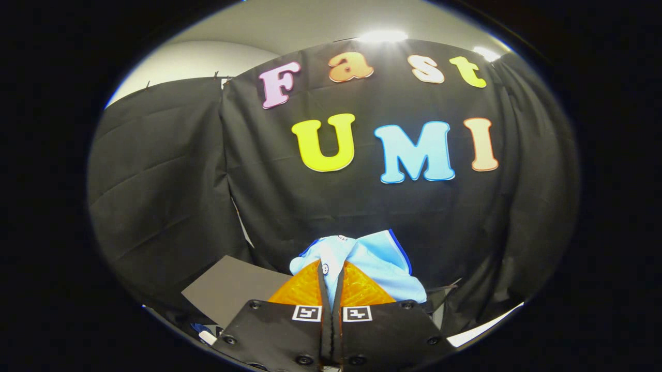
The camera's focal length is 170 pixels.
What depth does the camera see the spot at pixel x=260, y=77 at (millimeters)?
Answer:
723
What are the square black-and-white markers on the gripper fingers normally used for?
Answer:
Tracking position with a camera
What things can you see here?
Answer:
Gripper, light blue cloth, colourful letters, black curtain, grey panel, ceiling lights
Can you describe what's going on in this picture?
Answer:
A fisheye camera looks out over a black gripper with orange fingertips, with light blue fabric right at the fingertips. Behind it hangs a black cloth backdrop decorated with colourful letters. Bright lights shine from the ceiling above.
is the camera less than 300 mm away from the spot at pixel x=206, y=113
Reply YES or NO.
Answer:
NO.
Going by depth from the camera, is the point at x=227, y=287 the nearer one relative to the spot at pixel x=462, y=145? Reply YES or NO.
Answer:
YES.
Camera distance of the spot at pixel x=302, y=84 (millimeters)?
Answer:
710
